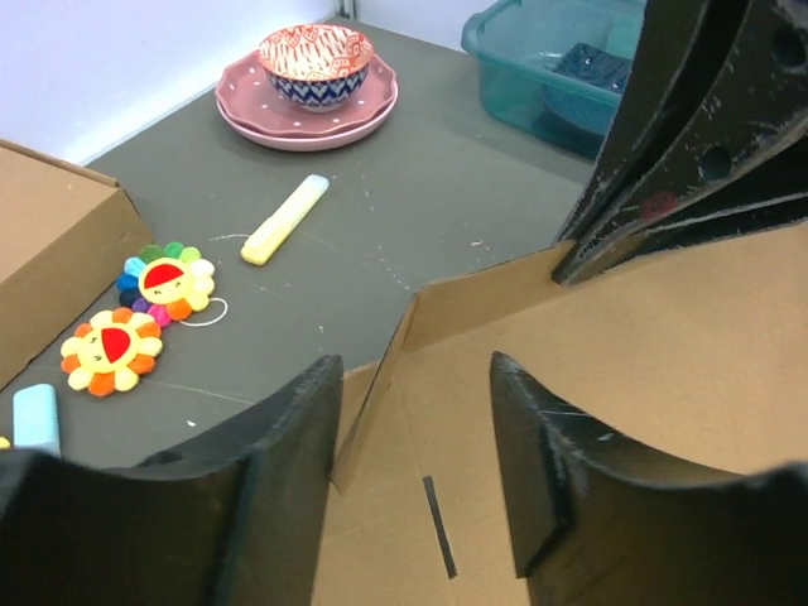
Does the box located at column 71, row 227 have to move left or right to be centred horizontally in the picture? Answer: right
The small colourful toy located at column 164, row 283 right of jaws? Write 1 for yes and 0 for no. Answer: 0
